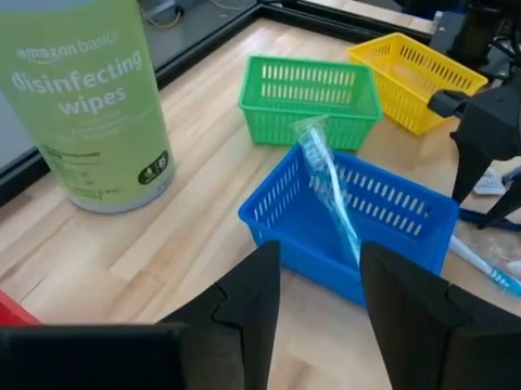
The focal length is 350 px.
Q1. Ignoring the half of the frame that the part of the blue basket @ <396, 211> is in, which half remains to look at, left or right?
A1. Left

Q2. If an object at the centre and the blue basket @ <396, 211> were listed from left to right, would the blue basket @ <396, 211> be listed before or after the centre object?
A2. After

